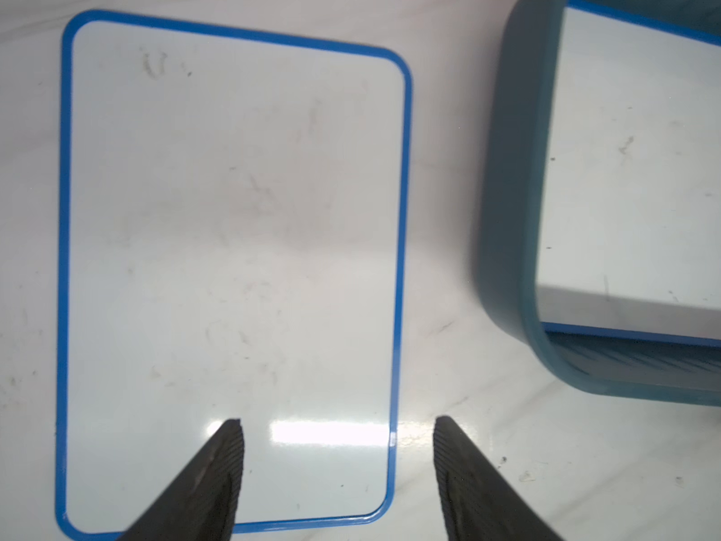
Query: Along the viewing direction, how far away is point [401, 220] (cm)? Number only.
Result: 20.8
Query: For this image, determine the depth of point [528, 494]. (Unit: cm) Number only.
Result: 23.9
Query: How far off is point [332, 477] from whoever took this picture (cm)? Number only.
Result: 20.8
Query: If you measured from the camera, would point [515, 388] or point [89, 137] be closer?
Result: point [89, 137]
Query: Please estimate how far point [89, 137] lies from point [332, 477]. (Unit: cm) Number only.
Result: 25.5
